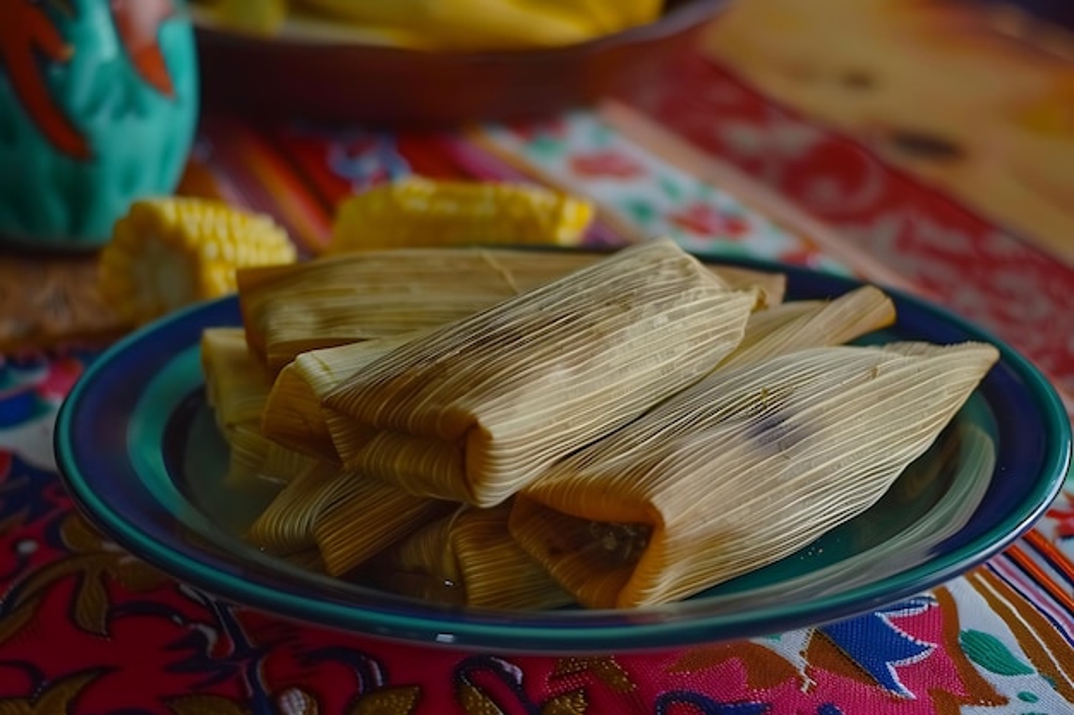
| nearer item, the corn cob at (457,216) vs the stack of tamale | The stack of tamale |
| the corn cob at (457,216) len | 8.5 centimeters |
